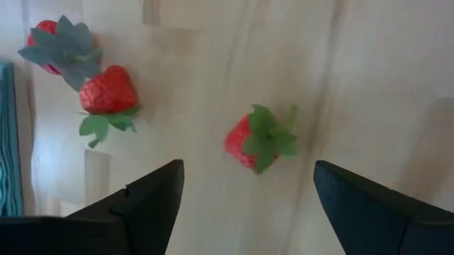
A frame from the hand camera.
1. How big is the gap between the gripper tips and the teal cloth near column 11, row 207?
A) 0.406 m B) 0.243 m
B)
2. How big is the gap between the gripper tips and the green leaf near column 30, row 52?
A) 0.227 m B) 0.152 m
B)
3. How big is the gap between the gripper tips and the red strawberry near column 108, row 95?
A) 0.289 m B) 0.205 m C) 0.146 m D) 0.104 m
D)
